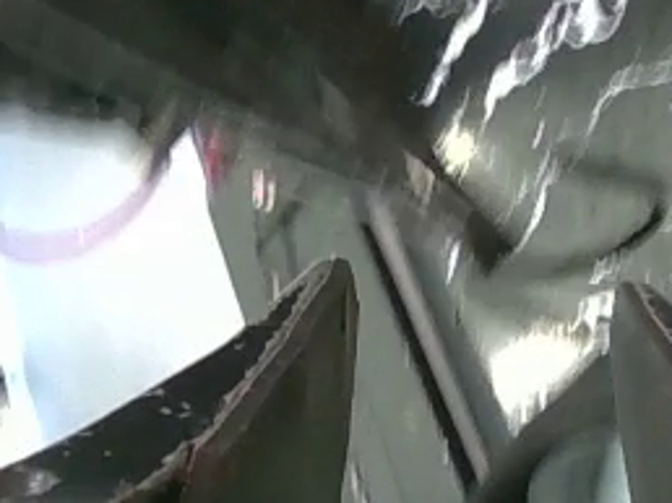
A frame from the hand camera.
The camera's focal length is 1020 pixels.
What's the depth of the spot at pixel x=626, y=251 in this frame? Answer: roughly 38 centimetres
How much farther from the camera is the spot at pixel x=602, y=261 than the spot at pixel x=347, y=175? Answer: roughly 17 centimetres
how far between the spot at pixel x=613, y=139 and the spot at pixel x=399, y=123 Answer: roughly 18 centimetres
